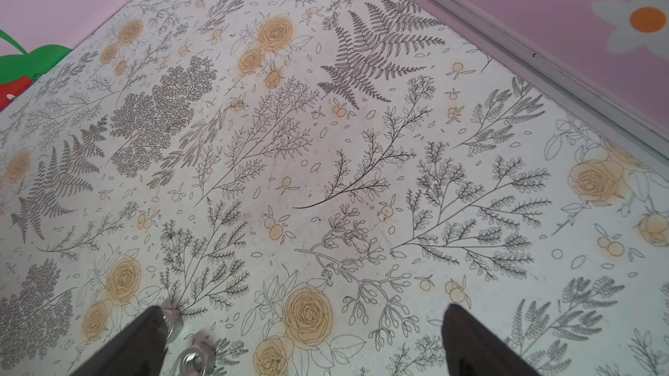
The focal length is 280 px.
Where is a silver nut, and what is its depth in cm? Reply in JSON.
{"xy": [197, 360], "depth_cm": 22.9}
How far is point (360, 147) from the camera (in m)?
0.252
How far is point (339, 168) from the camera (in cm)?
25.1
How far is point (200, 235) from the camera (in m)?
0.267
